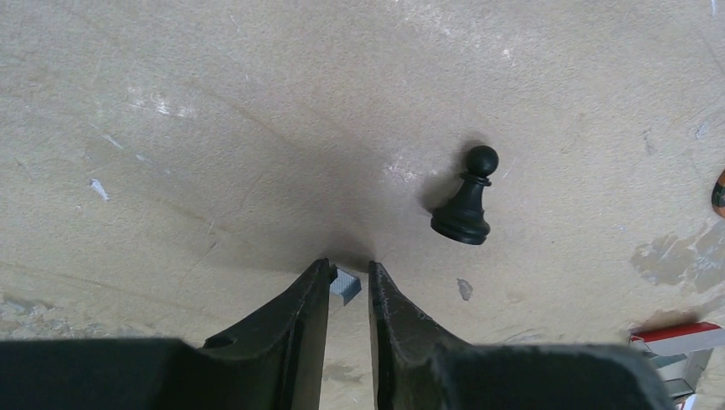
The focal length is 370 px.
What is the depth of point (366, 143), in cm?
12.5
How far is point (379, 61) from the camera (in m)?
0.112
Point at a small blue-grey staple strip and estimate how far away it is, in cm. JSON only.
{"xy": [344, 286], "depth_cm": 15.6}
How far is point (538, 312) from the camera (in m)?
0.177
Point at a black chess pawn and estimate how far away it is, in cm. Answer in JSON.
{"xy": [466, 201], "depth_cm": 13.1}
